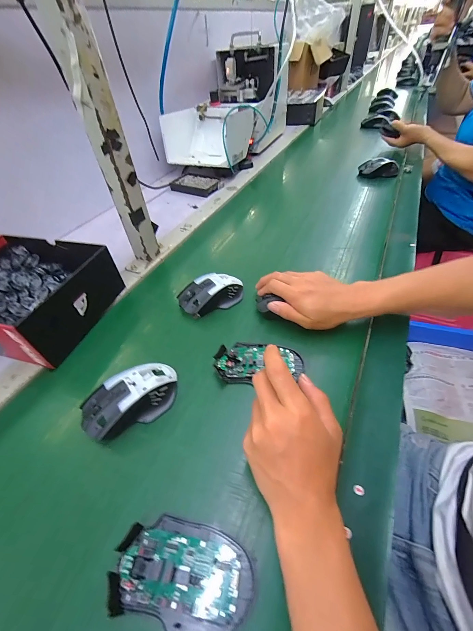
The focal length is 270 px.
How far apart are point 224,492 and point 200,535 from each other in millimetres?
40

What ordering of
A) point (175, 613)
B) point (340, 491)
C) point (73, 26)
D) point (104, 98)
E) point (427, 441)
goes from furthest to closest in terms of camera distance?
point (427, 441) > point (104, 98) > point (73, 26) > point (340, 491) > point (175, 613)

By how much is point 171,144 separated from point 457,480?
3.384 feet

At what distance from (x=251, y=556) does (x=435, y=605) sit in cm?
24.9

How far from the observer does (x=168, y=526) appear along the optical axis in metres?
0.252

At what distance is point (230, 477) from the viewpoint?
11.08 inches

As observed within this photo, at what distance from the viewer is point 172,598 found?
215 millimetres

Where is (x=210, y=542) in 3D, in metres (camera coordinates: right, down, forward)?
(-0.023, 0.200, 0.241)

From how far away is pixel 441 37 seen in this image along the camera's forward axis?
787 millimetres

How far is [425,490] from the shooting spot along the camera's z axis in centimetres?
38.5

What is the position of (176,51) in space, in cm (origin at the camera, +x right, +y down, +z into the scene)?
(-20.2, -89.5, 92.9)

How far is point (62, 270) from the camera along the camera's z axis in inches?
19.46

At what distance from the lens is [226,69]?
3.134 ft

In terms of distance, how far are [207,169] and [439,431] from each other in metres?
0.926

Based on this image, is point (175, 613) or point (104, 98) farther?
point (104, 98)

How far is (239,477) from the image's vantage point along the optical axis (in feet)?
0.922

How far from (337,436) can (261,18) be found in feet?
5.047

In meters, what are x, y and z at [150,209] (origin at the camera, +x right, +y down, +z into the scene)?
(-0.236, -0.292, 0.753)

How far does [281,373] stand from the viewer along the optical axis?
23.9cm

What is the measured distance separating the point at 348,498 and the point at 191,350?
0.850 feet

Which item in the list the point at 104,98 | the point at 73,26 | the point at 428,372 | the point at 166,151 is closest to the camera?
the point at 73,26

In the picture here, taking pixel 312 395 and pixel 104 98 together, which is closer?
pixel 312 395

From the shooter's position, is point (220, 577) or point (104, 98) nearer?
point (220, 577)
